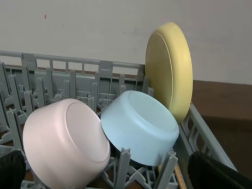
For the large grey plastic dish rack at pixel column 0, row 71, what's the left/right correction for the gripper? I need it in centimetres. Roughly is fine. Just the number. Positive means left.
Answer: 25
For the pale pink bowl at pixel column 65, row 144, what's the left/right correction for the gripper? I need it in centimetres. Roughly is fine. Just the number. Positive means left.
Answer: 4
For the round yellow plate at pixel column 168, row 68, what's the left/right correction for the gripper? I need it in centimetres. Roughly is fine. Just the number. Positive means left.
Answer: -10
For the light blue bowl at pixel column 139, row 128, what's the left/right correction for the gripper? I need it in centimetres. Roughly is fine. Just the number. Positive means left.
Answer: -4
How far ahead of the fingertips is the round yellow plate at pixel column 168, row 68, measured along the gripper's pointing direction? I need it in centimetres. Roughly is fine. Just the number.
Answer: 19
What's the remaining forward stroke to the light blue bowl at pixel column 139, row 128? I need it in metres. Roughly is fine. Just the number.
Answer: 0.11
